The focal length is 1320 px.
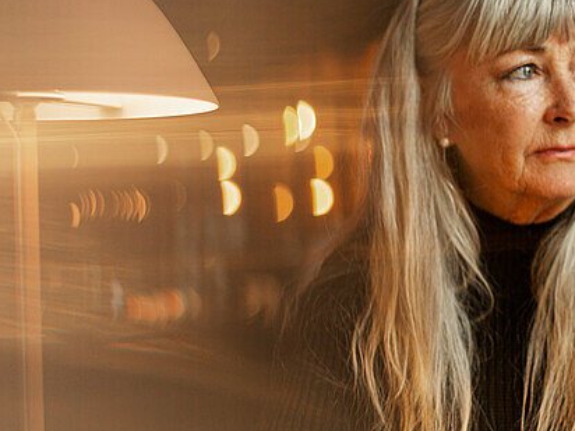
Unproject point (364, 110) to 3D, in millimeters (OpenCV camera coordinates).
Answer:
(125, -169, 2114)

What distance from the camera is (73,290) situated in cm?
210

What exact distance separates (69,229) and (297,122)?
401mm

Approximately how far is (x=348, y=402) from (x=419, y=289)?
0.68ft

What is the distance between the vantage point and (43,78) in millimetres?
1266

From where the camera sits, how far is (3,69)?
1.29m

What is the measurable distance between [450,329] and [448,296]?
5 cm

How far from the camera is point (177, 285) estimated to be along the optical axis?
2.16 m

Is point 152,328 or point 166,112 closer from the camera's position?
point 166,112

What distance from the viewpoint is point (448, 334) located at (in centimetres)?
203

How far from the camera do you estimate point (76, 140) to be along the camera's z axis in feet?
6.92

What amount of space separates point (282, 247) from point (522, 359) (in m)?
0.44

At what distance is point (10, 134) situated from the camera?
204 cm

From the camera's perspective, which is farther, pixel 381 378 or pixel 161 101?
pixel 381 378

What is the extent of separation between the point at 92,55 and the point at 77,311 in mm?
896

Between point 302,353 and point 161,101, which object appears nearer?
point 161,101

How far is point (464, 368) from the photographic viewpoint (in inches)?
79.0

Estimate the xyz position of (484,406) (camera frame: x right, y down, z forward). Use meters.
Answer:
(0.30, 0.29, 2.00)

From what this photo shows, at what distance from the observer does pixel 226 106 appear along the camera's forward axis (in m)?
2.15

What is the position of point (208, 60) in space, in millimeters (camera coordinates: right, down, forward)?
(-125, -248, 2118)

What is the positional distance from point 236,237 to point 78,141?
30cm
